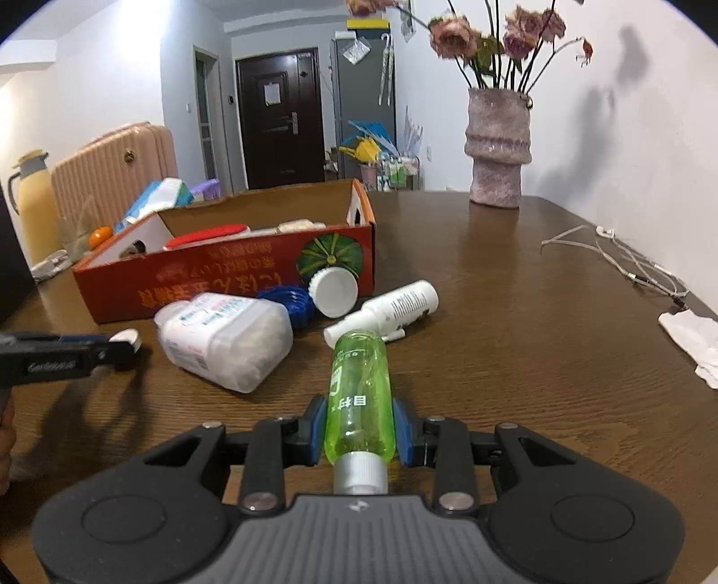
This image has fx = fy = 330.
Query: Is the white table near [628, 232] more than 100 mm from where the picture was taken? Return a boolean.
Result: not in frame
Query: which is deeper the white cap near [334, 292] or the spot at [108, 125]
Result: the spot at [108, 125]
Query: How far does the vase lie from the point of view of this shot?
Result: 517 mm
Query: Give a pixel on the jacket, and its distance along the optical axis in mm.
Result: not in the image
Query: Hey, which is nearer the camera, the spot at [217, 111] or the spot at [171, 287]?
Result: the spot at [171, 287]
